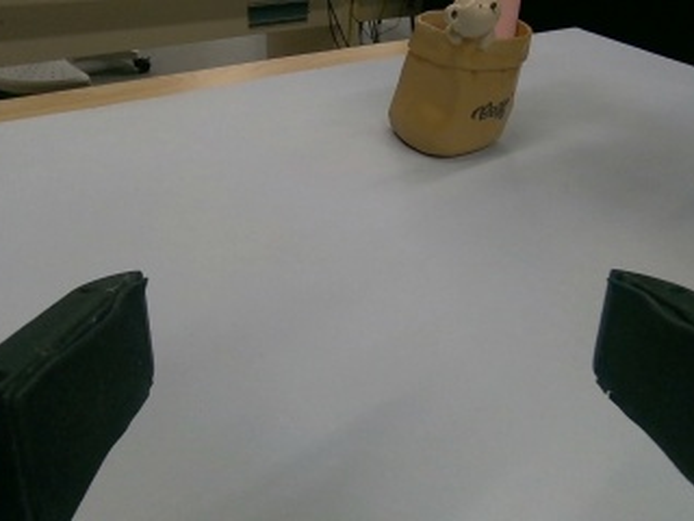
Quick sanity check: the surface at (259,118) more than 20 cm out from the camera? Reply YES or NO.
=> YES
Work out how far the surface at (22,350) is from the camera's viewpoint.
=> About 5.9 cm from the camera.
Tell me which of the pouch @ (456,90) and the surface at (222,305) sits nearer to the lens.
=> The surface at (222,305) is nearer.
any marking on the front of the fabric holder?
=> Yes, there's dark cursive-style lettering on it.
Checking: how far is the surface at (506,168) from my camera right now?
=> I'd say 32.7 cm.
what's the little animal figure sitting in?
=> It's in the tan, soft-looking holder at the back of the table, peeking over the rim.
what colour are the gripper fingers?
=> They're a very dark green, almost black.
